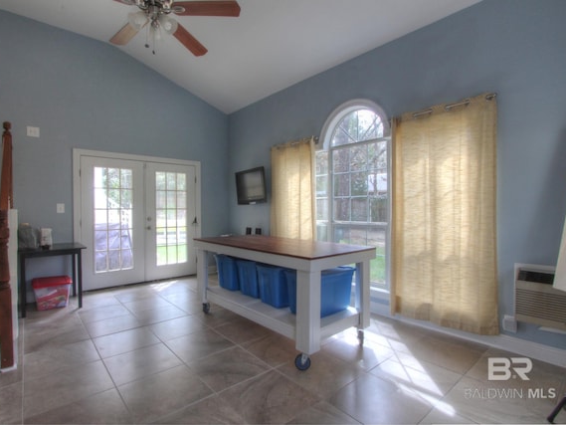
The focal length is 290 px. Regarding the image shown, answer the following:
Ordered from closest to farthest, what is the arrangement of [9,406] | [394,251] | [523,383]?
[9,406], [523,383], [394,251]

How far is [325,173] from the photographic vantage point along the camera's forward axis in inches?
156

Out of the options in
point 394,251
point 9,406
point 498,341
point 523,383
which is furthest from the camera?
point 394,251

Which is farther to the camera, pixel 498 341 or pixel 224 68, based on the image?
pixel 224 68

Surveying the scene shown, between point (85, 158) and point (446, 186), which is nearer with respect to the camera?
point (446, 186)

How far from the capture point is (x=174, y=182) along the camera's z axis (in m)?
4.94

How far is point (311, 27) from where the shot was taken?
3.18 m

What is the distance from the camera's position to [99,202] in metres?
4.19

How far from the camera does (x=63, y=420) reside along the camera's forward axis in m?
1.56

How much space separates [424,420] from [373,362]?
2.06 ft

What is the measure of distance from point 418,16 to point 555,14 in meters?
1.03

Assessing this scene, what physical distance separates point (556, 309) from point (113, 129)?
538 centimetres

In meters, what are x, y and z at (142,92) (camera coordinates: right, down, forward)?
(-2.27, -1.94, 4.55)

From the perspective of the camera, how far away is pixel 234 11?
219 cm

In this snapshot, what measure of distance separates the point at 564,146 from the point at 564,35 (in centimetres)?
82

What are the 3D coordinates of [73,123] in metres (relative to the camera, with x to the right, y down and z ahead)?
(-2.97, -1.25, 3.95)

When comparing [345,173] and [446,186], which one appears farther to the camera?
[345,173]

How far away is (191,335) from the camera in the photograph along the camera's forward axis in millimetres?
2675

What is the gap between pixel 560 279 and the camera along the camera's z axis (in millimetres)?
2008

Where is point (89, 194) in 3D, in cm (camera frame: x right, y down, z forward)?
(-283, -26, 409)

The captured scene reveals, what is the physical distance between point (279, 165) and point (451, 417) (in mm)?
3497

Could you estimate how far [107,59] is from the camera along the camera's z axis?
4.21 m

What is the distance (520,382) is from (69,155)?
5.38m
